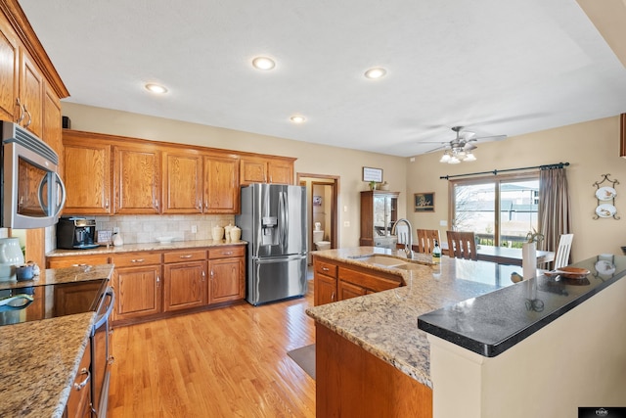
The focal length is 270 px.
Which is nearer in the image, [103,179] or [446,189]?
[103,179]

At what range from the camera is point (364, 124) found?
4117 millimetres

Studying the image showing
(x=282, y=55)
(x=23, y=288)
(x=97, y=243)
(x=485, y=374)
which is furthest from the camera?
(x=97, y=243)

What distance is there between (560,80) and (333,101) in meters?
2.27

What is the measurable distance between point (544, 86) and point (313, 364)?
3.55 meters

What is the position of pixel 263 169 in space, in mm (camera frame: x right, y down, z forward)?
(-781, -618, 4344)

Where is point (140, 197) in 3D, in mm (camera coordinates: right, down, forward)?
(-2180, -148, 3471)

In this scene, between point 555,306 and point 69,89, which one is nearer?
point 555,306

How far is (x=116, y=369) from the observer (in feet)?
7.58

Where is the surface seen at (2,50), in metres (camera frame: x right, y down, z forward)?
(-1.65, -0.84, 1.46)

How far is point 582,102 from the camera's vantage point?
10.6 feet

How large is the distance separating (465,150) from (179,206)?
3.99m

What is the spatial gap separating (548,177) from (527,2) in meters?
3.50

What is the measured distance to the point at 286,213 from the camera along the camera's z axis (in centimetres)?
409

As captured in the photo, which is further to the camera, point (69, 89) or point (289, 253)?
point (289, 253)

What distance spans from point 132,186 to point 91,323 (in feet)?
8.74

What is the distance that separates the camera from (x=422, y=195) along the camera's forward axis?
20.2ft

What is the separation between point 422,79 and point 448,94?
21.0 inches

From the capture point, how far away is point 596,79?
269 centimetres

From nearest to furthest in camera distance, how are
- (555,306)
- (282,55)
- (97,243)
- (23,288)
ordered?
(555,306) < (23,288) < (282,55) < (97,243)

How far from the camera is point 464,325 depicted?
70 centimetres

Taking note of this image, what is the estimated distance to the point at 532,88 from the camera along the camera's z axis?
113 inches

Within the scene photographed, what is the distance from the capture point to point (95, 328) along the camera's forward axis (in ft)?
4.44
